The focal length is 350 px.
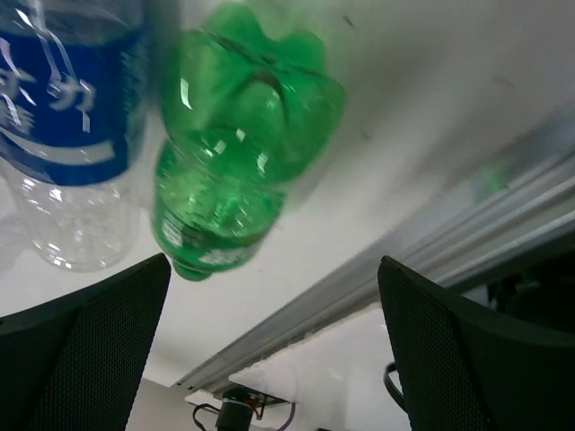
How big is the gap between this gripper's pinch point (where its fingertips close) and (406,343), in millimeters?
62

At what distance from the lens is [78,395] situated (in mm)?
86

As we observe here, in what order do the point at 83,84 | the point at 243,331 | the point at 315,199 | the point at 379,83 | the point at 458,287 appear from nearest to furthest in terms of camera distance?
the point at 83,84 → the point at 379,83 → the point at 315,199 → the point at 458,287 → the point at 243,331

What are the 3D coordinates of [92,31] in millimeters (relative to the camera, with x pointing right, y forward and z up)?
(-64, 114, 62)

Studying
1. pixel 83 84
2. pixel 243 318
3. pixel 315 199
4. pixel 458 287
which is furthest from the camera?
pixel 243 318

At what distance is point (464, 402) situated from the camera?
75mm

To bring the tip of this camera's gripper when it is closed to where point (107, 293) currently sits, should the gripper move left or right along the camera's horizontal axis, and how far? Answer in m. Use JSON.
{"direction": "left", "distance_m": 0.045}

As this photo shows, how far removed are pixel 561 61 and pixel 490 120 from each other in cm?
2.8

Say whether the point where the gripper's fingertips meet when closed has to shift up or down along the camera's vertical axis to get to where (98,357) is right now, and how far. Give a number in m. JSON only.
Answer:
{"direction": "down", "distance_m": 0.021}

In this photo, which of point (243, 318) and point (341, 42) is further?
point (243, 318)

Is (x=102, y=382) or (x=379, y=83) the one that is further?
(x=379, y=83)

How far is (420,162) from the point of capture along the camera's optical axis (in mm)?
166

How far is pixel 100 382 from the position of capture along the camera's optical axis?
9.6 centimetres

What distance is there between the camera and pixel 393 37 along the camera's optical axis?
12.7 cm

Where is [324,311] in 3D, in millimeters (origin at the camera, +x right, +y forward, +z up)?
(33, 311, -80)

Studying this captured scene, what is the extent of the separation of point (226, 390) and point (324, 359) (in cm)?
35.4

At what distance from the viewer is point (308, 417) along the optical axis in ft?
2.212

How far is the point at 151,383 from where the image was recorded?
875 millimetres

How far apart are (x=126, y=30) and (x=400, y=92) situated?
0.106m

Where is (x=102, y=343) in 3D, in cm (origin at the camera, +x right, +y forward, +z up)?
(-5.1, 9.7, -3.4)

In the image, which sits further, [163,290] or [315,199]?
[315,199]

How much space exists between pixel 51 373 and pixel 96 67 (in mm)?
96

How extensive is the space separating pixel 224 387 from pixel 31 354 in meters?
0.669

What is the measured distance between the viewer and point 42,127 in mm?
123

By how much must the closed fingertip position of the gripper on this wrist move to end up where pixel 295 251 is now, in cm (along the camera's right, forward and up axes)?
(1.1, 10.2, -0.5)

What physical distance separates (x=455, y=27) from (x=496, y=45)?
16 millimetres

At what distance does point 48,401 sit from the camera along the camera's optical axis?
0.249ft
